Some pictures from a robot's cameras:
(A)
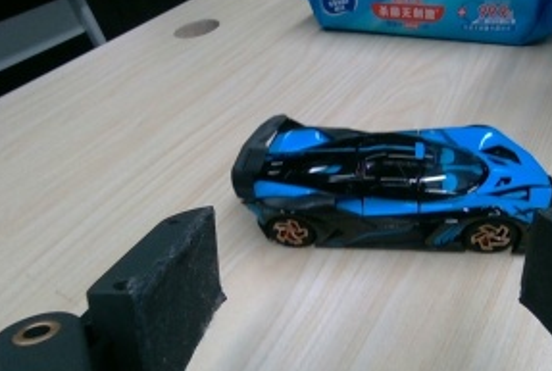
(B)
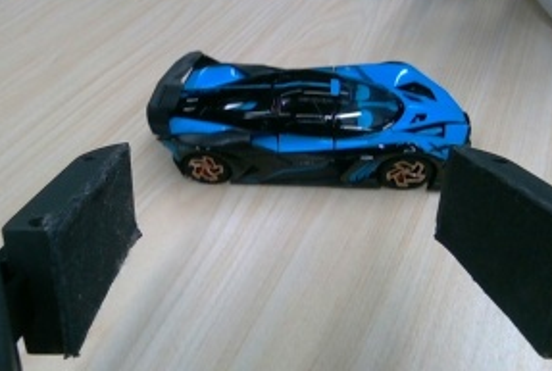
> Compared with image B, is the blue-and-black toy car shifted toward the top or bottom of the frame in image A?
Bottom.
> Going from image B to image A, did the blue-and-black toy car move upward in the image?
No.
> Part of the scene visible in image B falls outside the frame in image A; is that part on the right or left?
Right.
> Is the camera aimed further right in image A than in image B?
No.
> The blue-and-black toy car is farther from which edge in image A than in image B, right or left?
Left.
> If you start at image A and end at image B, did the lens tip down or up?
Down.
